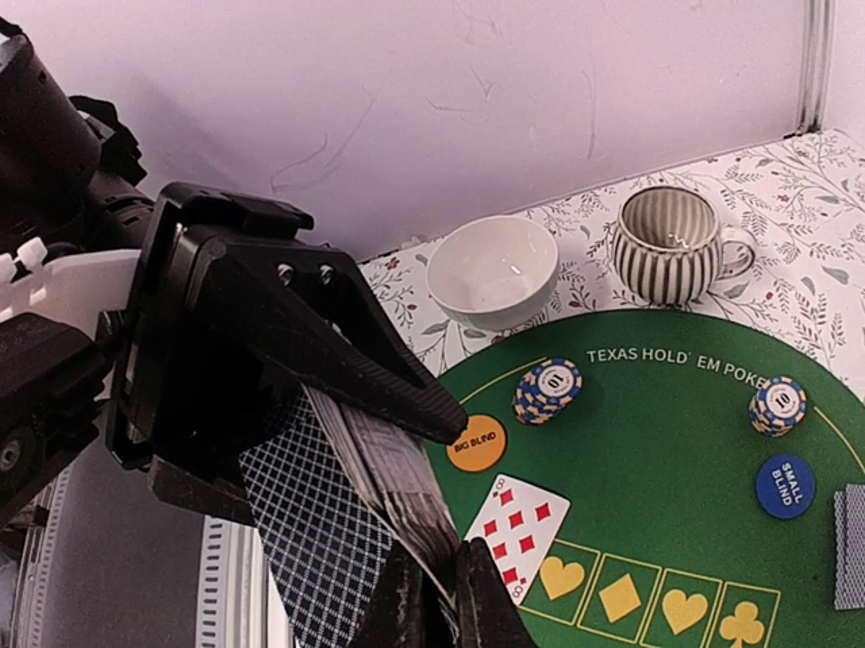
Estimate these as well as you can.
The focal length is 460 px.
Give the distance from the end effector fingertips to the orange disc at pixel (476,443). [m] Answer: The orange disc at pixel (476,443) is 0.271 m away.
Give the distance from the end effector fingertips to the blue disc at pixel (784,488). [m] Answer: The blue disc at pixel (784,488) is 0.295 m away.
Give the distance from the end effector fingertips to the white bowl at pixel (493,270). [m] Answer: The white bowl is 0.360 m away.
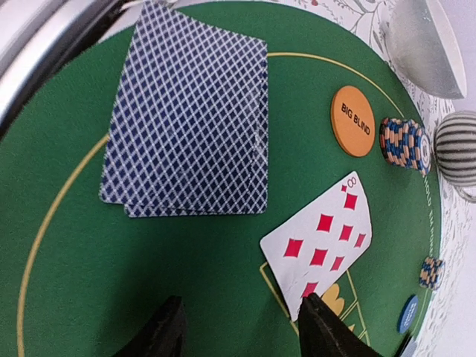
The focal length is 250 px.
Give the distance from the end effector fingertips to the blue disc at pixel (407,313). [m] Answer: The blue disc at pixel (407,313) is 0.249 m away.
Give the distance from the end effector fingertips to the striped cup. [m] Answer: The striped cup is 0.295 m away.
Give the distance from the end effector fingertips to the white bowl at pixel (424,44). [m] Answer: The white bowl is 0.223 m away.
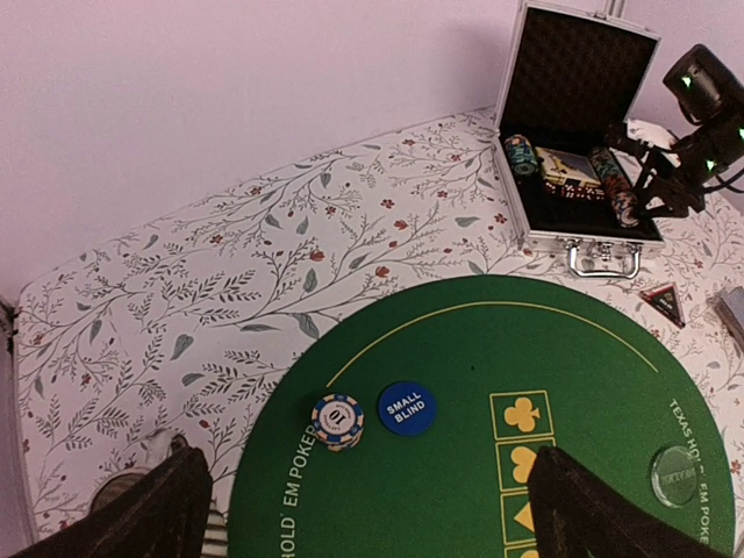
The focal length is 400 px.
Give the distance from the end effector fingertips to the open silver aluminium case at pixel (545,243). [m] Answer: The open silver aluminium case at pixel (545,243) is 0.421 m away.
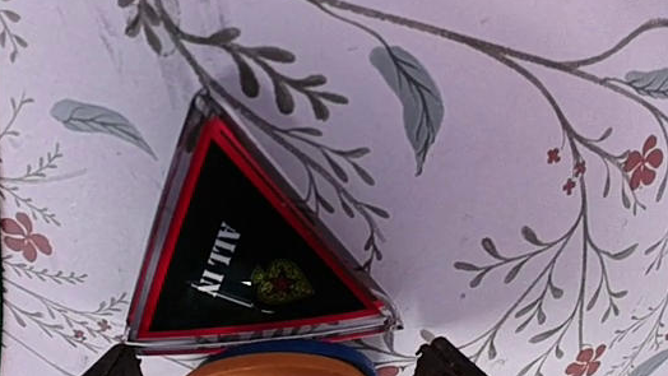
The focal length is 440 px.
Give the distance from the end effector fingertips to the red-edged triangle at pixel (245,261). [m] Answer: The red-edged triangle at pixel (245,261) is 0.029 m away.
